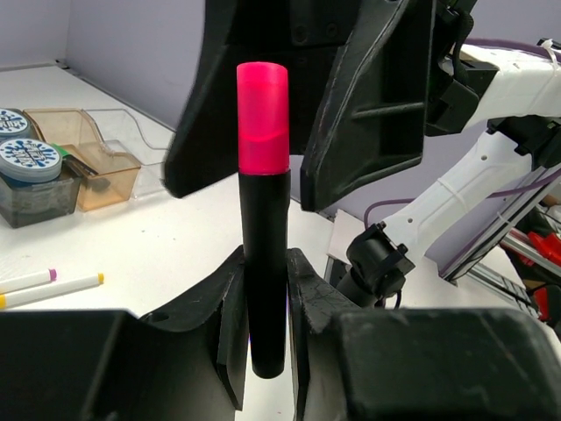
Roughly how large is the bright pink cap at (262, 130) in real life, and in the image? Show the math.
Real span ≈ 3.3 cm
Endpoints: (262, 62), (263, 174)
Span in the image = √((263 - 262)² + (174 - 62)²) = 112 px
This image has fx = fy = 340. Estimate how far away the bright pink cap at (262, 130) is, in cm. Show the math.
Distance = focal length × real span / span in the image = 340 × 3.3 / 112 = 10.0 cm
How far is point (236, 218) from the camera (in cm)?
61.4
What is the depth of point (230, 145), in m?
0.14
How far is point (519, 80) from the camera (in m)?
0.30
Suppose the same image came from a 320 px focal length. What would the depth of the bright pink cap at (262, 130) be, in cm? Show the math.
Distance = focal length × real span / span in the image = 320 × 3.3 / 112 = 9.4 cm
